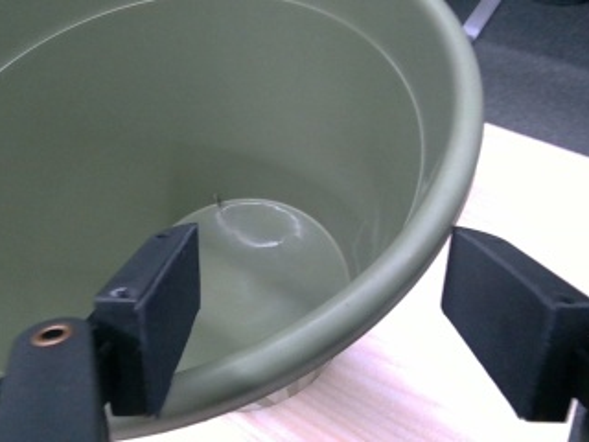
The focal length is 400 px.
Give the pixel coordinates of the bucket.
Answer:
(80, 155)

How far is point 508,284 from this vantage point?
0.077 metres

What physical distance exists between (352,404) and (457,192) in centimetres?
21.0

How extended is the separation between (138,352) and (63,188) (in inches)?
7.20

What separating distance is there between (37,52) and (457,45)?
192mm

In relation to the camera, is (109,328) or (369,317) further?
(369,317)

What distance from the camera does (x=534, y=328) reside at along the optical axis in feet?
0.232

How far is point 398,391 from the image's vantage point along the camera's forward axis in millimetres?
259

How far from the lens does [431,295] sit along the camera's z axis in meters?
0.293

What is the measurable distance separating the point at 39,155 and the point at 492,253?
0.214 m

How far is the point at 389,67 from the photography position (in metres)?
0.173

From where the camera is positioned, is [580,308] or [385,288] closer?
[580,308]

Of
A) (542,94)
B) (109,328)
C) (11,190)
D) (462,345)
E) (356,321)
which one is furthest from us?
(542,94)

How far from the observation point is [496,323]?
0.267 feet

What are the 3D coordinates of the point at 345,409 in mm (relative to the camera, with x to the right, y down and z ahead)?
(32, 120, 255)

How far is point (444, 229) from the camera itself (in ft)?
0.272

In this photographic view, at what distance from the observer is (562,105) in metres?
1.319

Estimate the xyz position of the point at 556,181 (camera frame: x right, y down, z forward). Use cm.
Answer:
(22.2, -3.4, 34.4)
